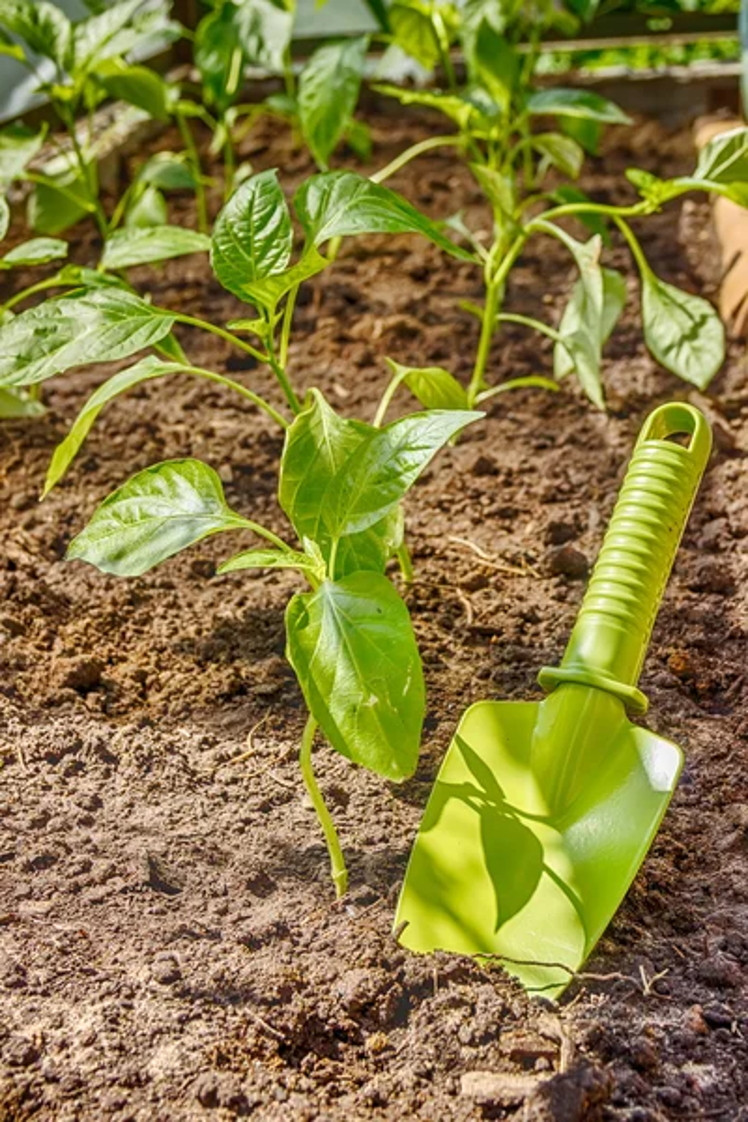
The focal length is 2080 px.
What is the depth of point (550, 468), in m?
1.245
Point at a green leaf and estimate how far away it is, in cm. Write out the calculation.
Position in the image: (359, 670)
Opposite edges: (331, 582), (395, 780)
Size in the image = √((395 − 331)² + (780 − 582)²) = 208 px
Real size ≈ 8.4 cm
Depth = focal length × real size / size in the image = 2080 × 8.4 / 208 = 84.0 cm
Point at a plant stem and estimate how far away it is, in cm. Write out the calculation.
Position in the image: (322, 810)
Opposite edges: (309, 717), (343, 894)
Size in the image = √((343 − 309)² + (894 − 717)²) = 180 px
Real size ≈ 7.9 cm
Depth = focal length × real size / size in the image = 2080 × 7.9 / 180 = 91.3 cm
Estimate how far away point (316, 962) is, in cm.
87.1
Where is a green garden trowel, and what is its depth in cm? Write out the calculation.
Position in the image: (563, 758)
Opposite edges: (485, 954), (692, 410)
Size in the image = √((692 − 485)² + (954 − 410)²) = 582 px
Real size ≈ 26.0 cm
Depth = focal length × real size / size in the image = 2080 × 26.0 / 582 = 92.9 cm
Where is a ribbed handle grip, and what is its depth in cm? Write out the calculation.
Position in the image: (636, 558)
Opposite edges: (595, 685), (685, 408)
Size in the image = √((685 − 595)² + (685 − 408)²) = 291 px
Real size ≈ 13.3 cm
Depth = focal length × real size / size in the image = 2080 × 13.3 / 291 = 95.1 cm
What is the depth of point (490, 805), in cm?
92.9
